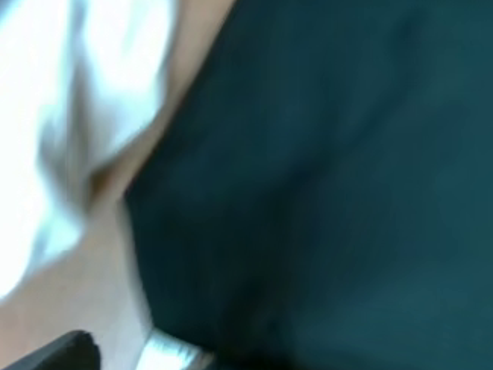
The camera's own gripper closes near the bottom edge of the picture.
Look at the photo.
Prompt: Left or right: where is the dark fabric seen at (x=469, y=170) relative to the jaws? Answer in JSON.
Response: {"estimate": "right"}

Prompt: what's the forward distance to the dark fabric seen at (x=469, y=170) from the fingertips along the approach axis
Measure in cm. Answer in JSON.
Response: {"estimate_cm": 12.1}

